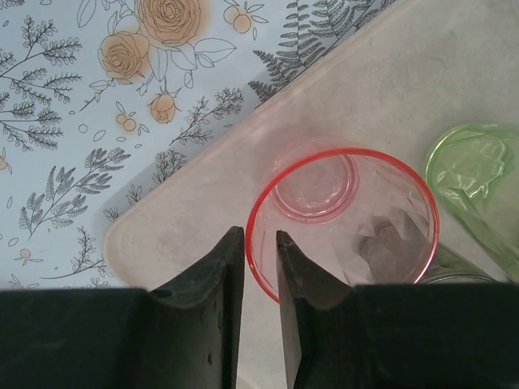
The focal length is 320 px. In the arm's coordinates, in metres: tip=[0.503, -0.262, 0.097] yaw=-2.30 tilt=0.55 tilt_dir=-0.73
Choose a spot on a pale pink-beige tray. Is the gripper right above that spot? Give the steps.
Pale pink-beige tray: pixel (430, 68)
Where the gripper would land: (260, 187)
Gap right in the image ≈ 0.105 m
Gap up in the image ≈ 0.078 m
Image right, in the arm's axes = (cos(yaw), sin(yaw)) = (cos(-2.30), sin(-2.30)) = (-0.666, -0.746)
Image up, in the arm's axes = (-sin(yaw), cos(yaw)) = (0.746, -0.666)
Move = gap right × image right + gap up × image up = 0.105 × (-0.666, -0.746) + 0.078 × (0.746, -0.666) = (-0.012, -0.130) m
Goal = tip + move = (0.503, -0.262) + (-0.012, -0.130) = (0.491, -0.392) m
Length of the move = √((-0.012)² + (-0.130)²) = 0.131 m
Lined up (within 0.02 m)? 0.131 ≥ 0.02, so no
